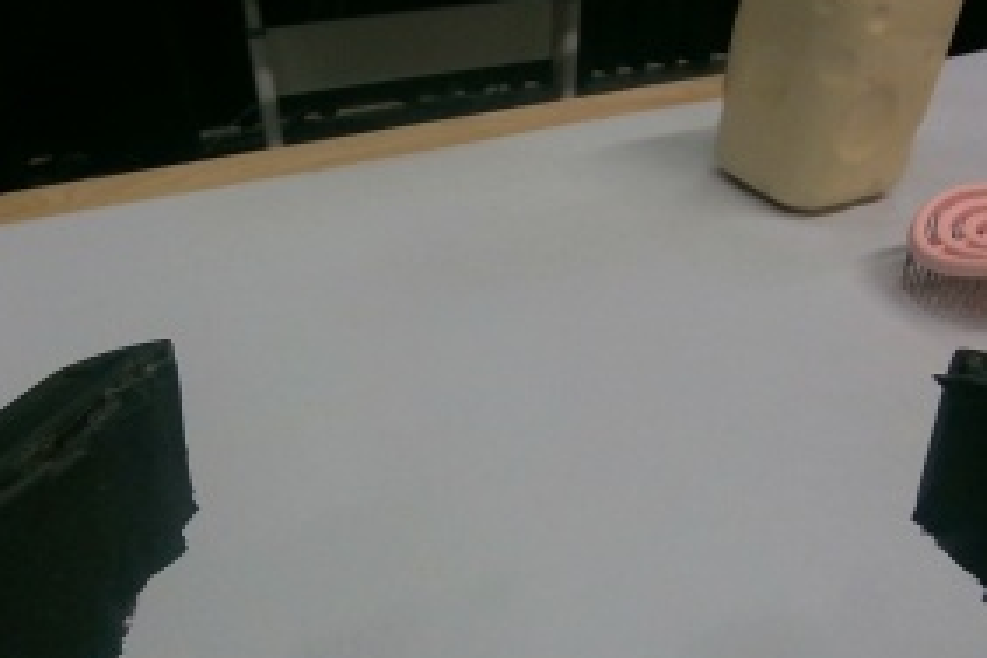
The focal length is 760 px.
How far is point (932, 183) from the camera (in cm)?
43.5
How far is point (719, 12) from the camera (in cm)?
246.5
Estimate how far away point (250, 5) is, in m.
1.56
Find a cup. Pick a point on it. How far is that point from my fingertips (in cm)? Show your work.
Where the fingertips would meet: at (547, 398), depth ≈ 11.4 cm
Cup: at (845, 19), depth ≈ 34.0 cm
Forward = object depth - fingertip depth = 34.0 - 11.4 = 22.6 cm
Right of the fingertips ≈ 15.3 cm
Down from the fingertips ≈ -15.6 cm
Distance = sqrt(forward^2 + right^2 + down^2) = sqrt(22.6^2 + 15.3^2 + (-15.6)^2) = 31.4 cm
